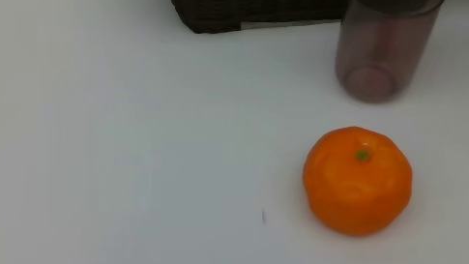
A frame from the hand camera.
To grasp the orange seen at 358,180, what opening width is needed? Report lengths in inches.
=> I'd put it at 2.9 inches.
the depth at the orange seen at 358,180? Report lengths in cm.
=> 39.2 centimeters or so.
